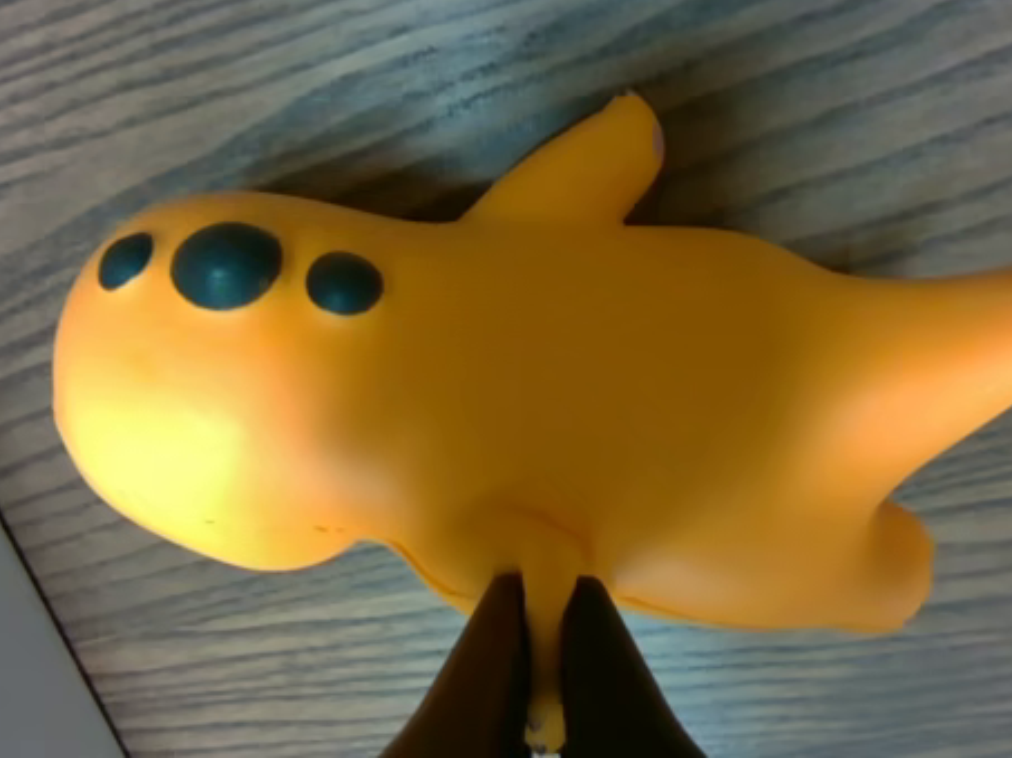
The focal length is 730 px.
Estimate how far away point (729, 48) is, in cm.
12.9
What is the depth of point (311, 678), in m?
0.200
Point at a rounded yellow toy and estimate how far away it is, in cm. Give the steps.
Pixel: (537, 390)
Opposite edges: (118, 232), (893, 487)
Size in pixels = √((893 - 118)² + (487 - 232)²) = 816 px
Real size ≈ 13.5 cm
Depth = focal length × real size / size in pixels = 730 × 13.5 / 816 = 12.1 cm
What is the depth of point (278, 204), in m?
0.121
